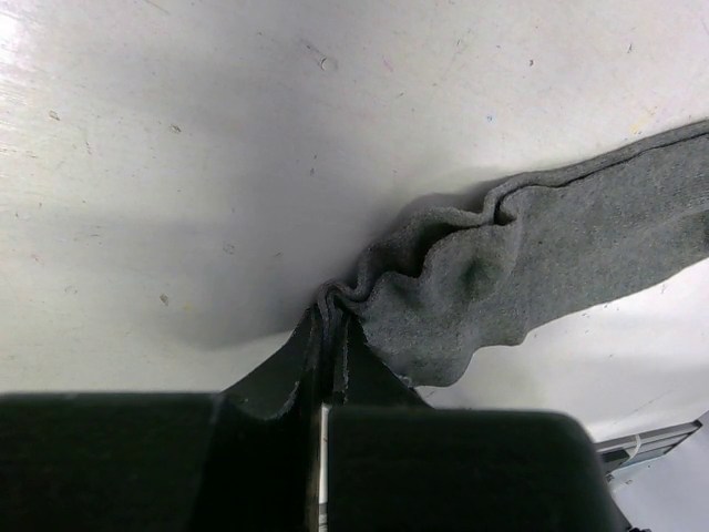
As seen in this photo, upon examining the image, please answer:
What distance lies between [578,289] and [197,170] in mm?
173

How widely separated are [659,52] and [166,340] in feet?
0.57

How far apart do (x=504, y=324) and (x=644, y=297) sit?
11.7 cm

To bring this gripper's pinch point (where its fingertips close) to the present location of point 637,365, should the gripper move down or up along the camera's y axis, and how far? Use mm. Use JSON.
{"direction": "down", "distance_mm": 56}

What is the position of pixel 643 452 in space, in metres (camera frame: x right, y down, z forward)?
(0.385, 0.244, 0.568)

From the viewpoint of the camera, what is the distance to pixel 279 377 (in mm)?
88

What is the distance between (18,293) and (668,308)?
33.1 cm

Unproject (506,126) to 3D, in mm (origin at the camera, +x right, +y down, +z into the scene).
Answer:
(46, -42, 128)

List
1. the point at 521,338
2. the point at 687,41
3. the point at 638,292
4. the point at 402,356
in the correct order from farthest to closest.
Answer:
the point at 638,292
the point at 521,338
the point at 402,356
the point at 687,41

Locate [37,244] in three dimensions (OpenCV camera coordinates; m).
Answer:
(-0.073, -0.006, 0.100)

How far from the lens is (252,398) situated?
0.07m

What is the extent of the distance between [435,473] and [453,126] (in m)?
0.11

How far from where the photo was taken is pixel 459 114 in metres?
0.12

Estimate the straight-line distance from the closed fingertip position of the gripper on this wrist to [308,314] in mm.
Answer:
14

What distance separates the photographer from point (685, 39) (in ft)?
0.43

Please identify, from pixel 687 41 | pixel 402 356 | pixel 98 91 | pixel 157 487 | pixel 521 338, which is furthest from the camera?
pixel 521 338

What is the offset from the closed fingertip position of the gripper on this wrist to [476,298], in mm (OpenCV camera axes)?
(53, -6, 16)

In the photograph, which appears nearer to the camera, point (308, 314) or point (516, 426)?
point (516, 426)

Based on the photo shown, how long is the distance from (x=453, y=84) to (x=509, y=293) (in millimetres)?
95

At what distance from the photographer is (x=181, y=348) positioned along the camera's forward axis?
0.14m

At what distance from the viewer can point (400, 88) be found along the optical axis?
10.7 centimetres

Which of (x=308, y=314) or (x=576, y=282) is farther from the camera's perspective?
(x=576, y=282)

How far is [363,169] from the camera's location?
0.12m

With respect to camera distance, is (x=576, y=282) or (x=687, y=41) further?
(x=576, y=282)

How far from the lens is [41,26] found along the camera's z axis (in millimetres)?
75

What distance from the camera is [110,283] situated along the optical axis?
0.11 meters

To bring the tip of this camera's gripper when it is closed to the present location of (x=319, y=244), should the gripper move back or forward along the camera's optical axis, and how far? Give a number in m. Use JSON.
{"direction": "back", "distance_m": 0.018}
